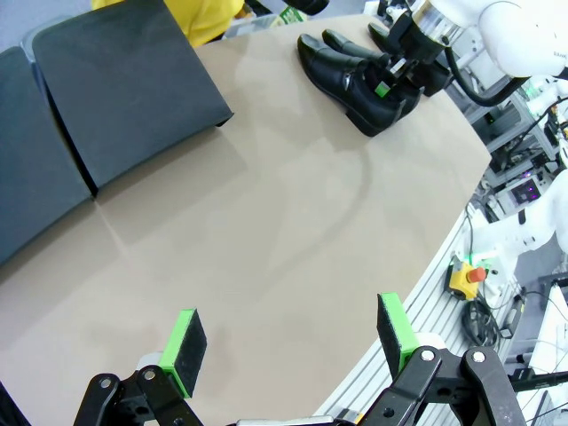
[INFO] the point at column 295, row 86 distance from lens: 0.596 m
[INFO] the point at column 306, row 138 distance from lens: 0.558 m
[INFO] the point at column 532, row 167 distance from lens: 2.177 m
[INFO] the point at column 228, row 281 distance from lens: 0.419 m
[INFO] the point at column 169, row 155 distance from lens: 0.444 m
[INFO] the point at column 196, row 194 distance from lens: 0.442 m
